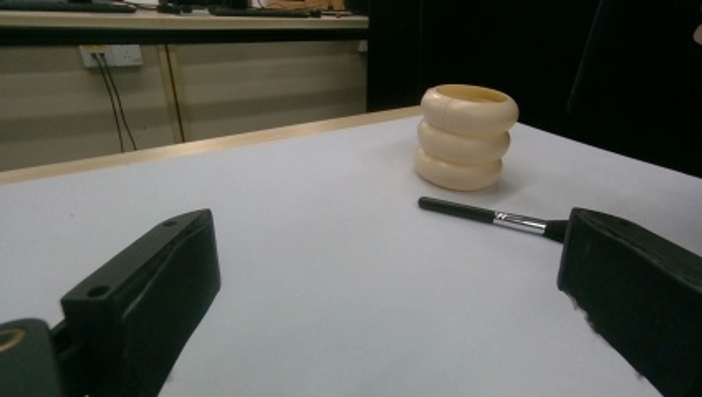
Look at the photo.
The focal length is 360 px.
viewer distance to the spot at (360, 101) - 77.3 inches
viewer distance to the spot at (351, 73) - 73.5 inches
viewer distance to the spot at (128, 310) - 2.3 inches
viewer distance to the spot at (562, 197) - 15.9 inches
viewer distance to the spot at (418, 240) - 12.4 inches
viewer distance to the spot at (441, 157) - 15.3 inches
